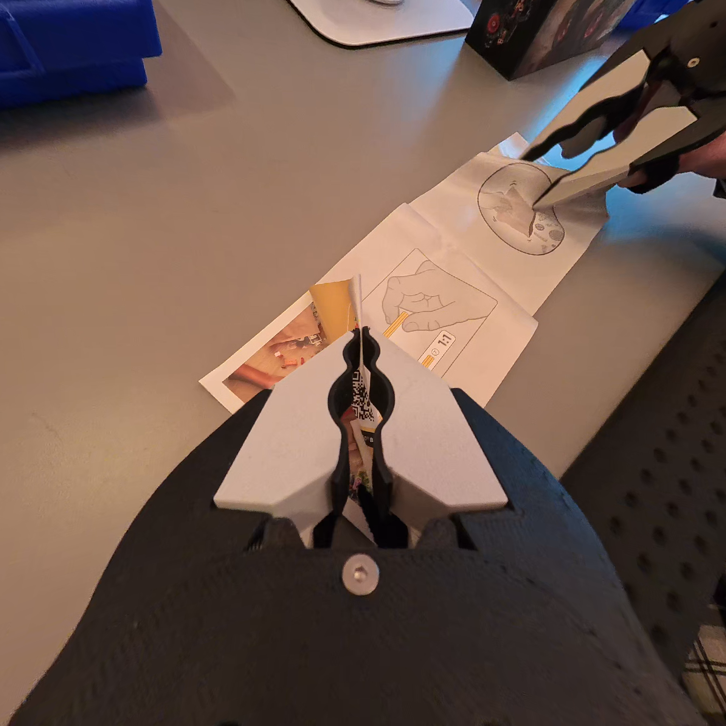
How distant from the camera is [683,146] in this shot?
0.211 m

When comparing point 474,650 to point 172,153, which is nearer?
point 474,650

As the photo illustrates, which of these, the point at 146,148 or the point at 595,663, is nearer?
the point at 595,663

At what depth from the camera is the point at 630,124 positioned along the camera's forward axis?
25.9cm

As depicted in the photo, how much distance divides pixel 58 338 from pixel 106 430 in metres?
0.051

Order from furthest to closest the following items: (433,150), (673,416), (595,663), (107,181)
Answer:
(433,150)
(673,416)
(107,181)
(595,663)

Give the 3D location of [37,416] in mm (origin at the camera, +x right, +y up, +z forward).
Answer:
(-143, -23, 133)

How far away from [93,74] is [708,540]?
462mm

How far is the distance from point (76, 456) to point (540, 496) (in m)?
0.176

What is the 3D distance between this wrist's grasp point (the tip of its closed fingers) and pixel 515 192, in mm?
232

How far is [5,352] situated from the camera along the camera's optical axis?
0.452 feet

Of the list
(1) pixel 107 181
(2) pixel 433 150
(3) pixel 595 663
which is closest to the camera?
(3) pixel 595 663

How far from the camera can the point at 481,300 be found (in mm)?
225

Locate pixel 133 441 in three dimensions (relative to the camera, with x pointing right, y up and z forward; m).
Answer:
(-0.106, -0.036, 0.140)

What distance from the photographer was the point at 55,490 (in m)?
0.127

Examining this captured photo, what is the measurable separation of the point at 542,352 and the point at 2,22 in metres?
0.341

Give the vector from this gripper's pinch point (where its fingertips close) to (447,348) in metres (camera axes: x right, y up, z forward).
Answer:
(0.056, -0.006, 0.052)

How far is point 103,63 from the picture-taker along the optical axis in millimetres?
169

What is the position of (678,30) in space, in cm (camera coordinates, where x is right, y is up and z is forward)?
(21.9, 23.1, 21.2)

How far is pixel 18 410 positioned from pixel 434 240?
254 millimetres

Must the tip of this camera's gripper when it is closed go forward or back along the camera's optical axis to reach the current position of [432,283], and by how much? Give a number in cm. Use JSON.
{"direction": "forward", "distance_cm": 6.6}

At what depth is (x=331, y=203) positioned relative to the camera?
0.710 feet

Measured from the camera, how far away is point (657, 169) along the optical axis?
24.7 cm

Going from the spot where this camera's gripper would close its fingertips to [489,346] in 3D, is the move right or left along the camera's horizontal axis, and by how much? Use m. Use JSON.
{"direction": "right", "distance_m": 0.089}

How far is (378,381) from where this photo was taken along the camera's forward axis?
102 mm

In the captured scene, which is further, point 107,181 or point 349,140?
point 349,140

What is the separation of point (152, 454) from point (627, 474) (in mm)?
265
